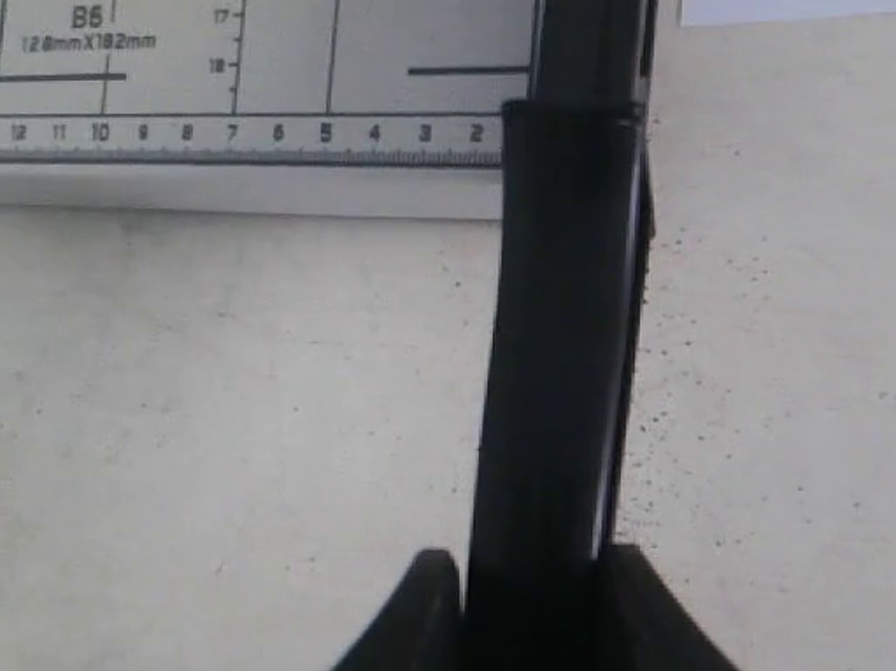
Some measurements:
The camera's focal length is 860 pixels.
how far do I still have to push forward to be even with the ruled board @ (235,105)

Around 7.7 centimetres

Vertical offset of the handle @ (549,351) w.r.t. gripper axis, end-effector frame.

Up: 3.8 centimetres

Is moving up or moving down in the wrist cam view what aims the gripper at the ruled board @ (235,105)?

Up

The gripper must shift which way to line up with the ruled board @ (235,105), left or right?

Left

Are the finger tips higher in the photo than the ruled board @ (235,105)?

No

